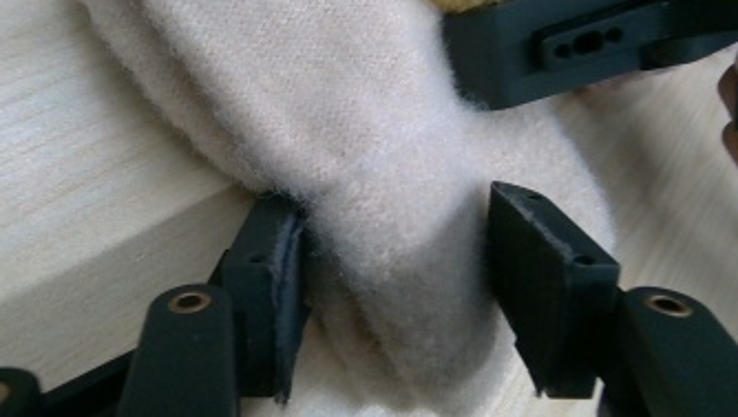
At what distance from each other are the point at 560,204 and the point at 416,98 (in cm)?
5.0

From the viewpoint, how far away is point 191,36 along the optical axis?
86mm

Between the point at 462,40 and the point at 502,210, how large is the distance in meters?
0.043

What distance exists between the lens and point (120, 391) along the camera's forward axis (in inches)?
2.43

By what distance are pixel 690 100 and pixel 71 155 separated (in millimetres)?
272

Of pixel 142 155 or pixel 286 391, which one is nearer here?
pixel 286 391

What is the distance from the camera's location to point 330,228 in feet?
0.301

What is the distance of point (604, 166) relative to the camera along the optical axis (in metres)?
0.187

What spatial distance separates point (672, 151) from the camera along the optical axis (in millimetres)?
219

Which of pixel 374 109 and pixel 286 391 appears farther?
pixel 374 109

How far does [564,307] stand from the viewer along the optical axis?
72 millimetres

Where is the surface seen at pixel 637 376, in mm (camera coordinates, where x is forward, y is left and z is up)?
(63, -34, -21)

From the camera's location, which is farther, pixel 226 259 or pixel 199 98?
pixel 199 98

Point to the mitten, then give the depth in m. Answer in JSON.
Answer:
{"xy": [385, 201], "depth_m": 0.099}

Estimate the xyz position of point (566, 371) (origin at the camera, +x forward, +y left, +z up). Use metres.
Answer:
(0.076, -0.030, -0.025)

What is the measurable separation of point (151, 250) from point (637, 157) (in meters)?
0.191

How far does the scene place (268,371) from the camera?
0.071 m

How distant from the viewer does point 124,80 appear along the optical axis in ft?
0.330
